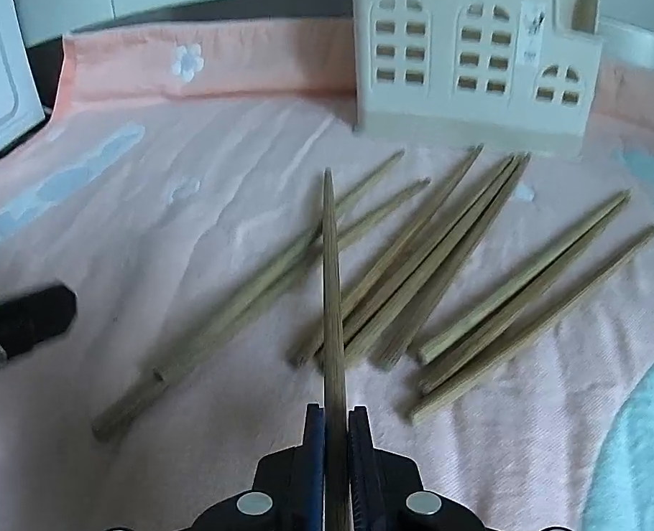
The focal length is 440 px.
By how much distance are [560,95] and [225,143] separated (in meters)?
0.27

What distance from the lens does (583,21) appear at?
0.917 feet

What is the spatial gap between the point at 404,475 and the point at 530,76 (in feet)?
0.99

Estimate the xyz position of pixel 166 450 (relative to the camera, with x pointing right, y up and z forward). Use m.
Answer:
(-0.060, -0.068, 0.147)

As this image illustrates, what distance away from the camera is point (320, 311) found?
19.9 centimetres

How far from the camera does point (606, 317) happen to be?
18.5 cm

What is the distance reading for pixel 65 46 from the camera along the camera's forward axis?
422 millimetres

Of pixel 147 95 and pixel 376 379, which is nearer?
pixel 376 379

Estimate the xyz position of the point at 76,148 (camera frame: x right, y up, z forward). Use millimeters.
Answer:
(-261, 128, 402)

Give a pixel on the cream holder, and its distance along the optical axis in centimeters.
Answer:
(476, 57), 28.4 centimeters

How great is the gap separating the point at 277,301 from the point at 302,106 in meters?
0.26

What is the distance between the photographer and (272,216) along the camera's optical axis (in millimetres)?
261

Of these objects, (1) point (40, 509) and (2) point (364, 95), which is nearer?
(1) point (40, 509)

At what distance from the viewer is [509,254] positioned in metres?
0.23

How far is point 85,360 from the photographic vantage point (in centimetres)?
18.1

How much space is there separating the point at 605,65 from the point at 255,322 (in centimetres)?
41.3

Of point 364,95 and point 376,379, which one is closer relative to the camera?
point 376,379

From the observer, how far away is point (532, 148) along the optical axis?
0.32 m
